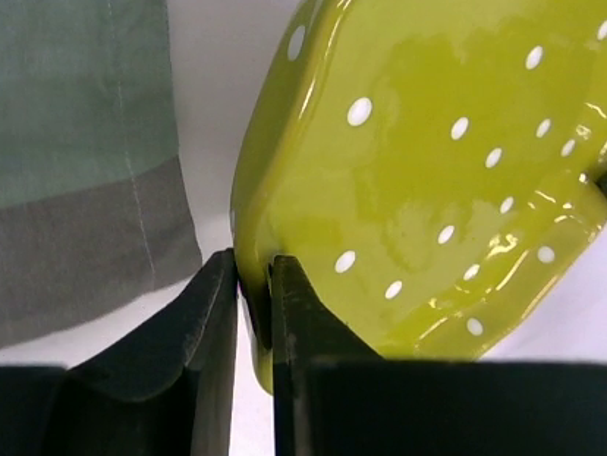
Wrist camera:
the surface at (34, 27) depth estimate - 0.181 m
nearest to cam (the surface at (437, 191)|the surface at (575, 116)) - the surface at (437, 191)
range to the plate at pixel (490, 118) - 0.179 m
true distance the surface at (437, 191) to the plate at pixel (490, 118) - 0.028 m
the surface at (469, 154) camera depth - 0.182 m
